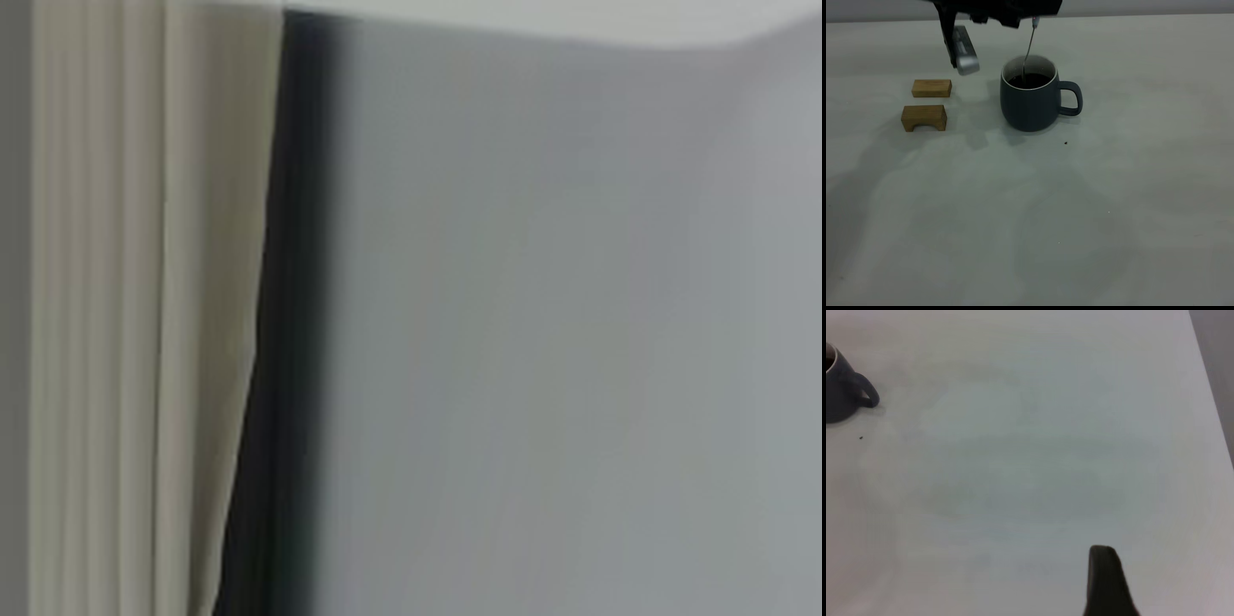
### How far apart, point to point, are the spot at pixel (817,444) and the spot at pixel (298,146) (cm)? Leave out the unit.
61

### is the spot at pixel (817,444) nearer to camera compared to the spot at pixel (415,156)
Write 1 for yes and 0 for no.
1

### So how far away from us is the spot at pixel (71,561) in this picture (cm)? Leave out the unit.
124

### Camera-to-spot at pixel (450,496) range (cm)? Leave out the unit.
96

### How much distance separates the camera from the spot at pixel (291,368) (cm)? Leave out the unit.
122

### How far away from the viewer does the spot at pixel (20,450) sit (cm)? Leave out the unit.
150

